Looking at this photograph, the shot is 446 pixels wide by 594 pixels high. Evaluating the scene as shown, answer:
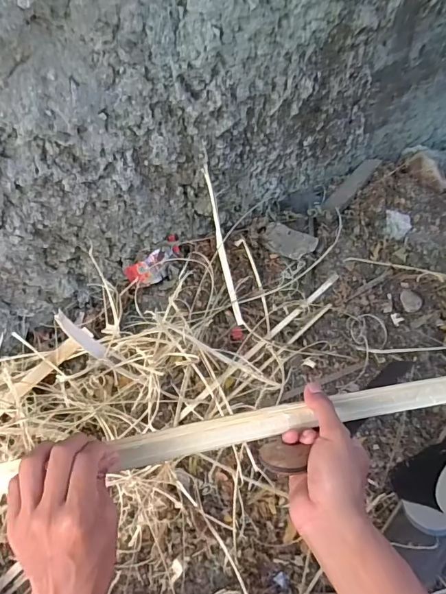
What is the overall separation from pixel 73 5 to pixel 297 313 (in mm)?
600

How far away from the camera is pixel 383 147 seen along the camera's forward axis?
104.9 centimetres

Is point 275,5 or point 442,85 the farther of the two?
point 442,85

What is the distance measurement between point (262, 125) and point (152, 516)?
2.274ft

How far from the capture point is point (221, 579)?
2.214 feet

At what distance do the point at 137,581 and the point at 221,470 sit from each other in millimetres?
213

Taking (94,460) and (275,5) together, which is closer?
(94,460)

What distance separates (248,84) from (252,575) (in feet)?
2.587

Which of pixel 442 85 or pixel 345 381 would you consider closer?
pixel 345 381

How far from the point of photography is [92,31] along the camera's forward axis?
507mm

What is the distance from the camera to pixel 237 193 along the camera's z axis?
856mm

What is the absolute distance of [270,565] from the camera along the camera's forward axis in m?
0.686

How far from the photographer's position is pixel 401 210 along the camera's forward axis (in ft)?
3.090

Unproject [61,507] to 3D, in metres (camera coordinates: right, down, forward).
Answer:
(-0.123, 0.160, 0.319)

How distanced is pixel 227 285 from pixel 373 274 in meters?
0.311

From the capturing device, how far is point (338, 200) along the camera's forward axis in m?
0.918

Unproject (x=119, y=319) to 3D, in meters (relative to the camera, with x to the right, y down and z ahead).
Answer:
(-0.191, 0.041, 0.771)

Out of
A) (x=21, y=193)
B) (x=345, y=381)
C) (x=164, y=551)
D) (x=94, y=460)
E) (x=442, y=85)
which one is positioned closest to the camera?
(x=94, y=460)

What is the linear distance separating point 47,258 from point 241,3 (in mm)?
489

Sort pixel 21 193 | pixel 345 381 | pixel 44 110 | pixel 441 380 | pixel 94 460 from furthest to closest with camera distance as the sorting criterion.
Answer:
pixel 345 381, pixel 21 193, pixel 44 110, pixel 441 380, pixel 94 460

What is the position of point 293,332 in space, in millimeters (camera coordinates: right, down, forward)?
(138, 69, 823)

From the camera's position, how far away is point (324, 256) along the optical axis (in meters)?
0.868

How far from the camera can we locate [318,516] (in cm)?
35.0
